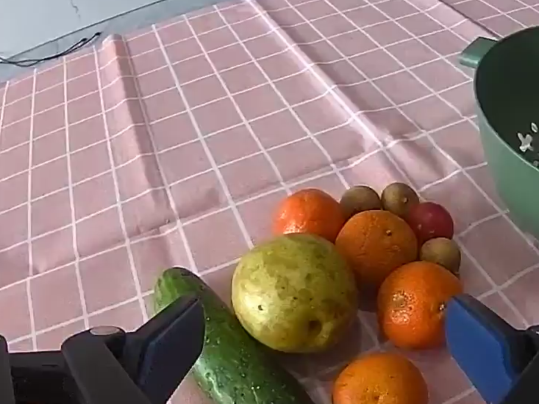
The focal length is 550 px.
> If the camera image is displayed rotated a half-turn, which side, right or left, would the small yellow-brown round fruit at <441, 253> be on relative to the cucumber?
left
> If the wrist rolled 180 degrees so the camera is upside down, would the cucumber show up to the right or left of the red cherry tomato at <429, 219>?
right
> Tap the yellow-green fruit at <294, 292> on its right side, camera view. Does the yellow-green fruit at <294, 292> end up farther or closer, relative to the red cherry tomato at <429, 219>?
farther
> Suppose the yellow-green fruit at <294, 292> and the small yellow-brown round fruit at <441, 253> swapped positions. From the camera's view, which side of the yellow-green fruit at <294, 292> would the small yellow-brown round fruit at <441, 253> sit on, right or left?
left
